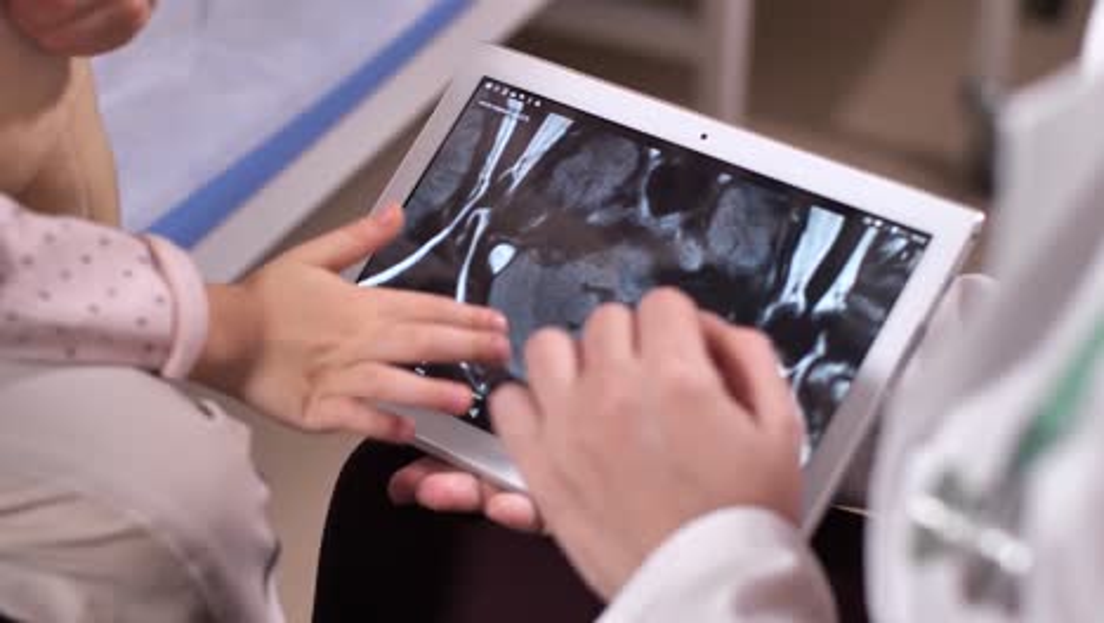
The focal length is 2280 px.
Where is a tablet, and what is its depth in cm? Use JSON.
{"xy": [647, 223], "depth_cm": 101.5}
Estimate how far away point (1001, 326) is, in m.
0.683
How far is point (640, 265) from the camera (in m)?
1.005
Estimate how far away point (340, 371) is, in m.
0.964
